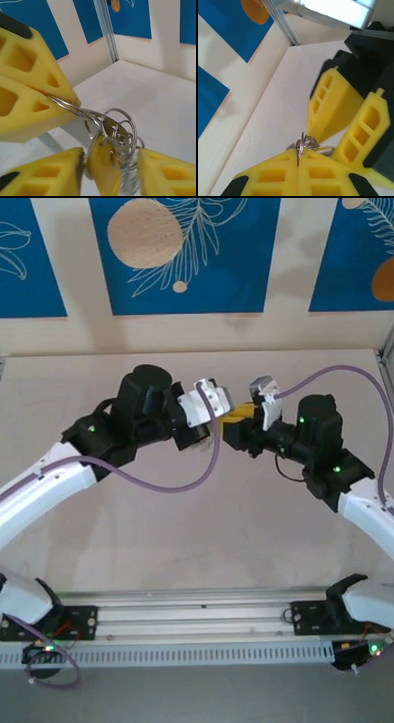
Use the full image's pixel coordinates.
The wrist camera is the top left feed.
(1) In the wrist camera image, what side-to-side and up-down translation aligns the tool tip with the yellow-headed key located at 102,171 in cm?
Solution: 0.5 cm left, 0.6 cm down
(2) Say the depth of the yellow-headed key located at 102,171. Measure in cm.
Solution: 9.1 cm
